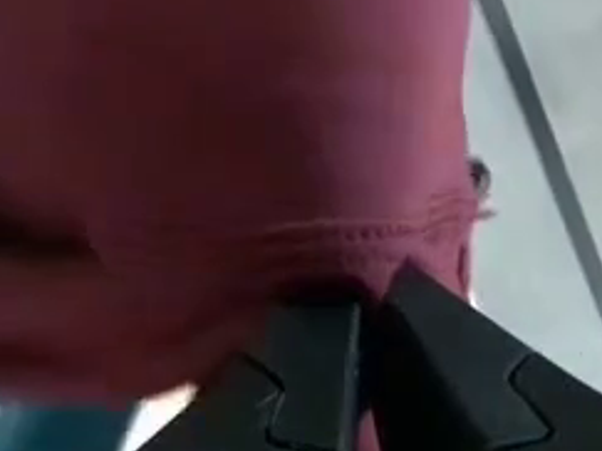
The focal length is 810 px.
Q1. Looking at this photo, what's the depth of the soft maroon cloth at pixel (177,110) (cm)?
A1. 11.2 centimeters from the camera.

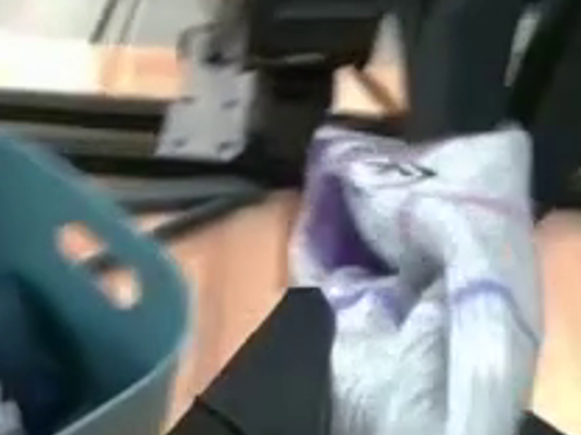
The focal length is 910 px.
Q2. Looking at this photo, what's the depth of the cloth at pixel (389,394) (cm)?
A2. 8.3 centimeters from the camera.

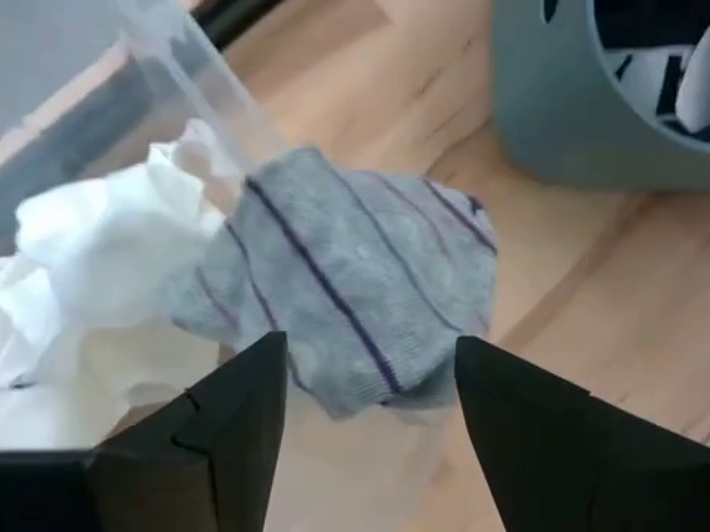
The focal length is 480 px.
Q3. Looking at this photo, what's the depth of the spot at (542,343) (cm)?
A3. 28.3 centimeters from the camera.

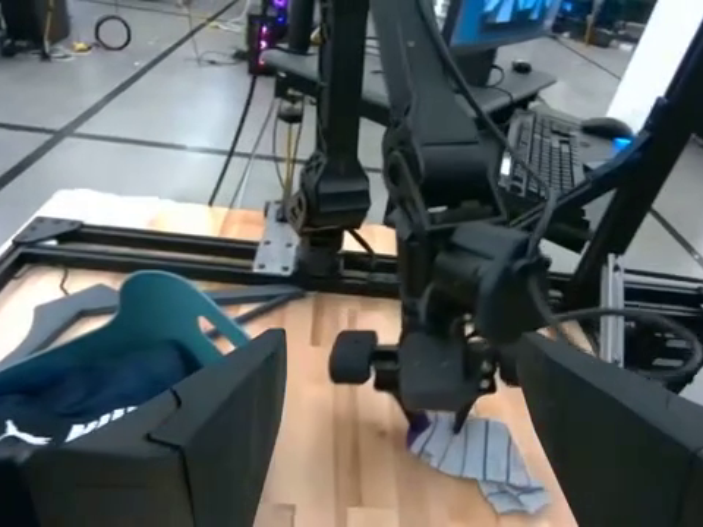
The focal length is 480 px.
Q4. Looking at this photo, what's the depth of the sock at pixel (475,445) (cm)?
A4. 45.5 centimeters from the camera.

